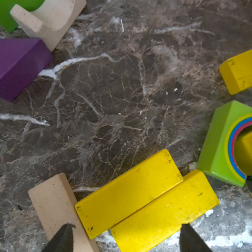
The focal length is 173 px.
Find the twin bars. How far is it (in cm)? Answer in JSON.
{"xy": [129, 194], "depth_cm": 14.4}
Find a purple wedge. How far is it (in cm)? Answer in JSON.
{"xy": [15, 68], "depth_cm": 14.1}
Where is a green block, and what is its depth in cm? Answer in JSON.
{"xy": [6, 2], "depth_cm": 14.6}
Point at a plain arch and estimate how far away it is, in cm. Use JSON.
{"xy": [52, 11], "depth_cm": 16.1}
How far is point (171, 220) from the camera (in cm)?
14.2
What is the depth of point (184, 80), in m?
0.168
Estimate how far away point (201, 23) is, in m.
0.173
